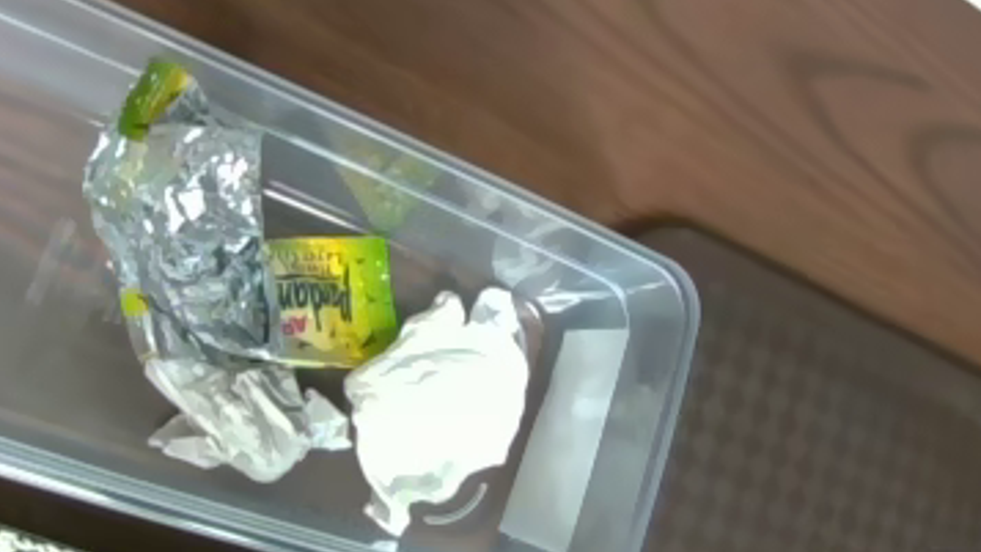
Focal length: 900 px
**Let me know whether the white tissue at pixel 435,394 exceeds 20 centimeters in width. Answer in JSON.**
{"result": false}

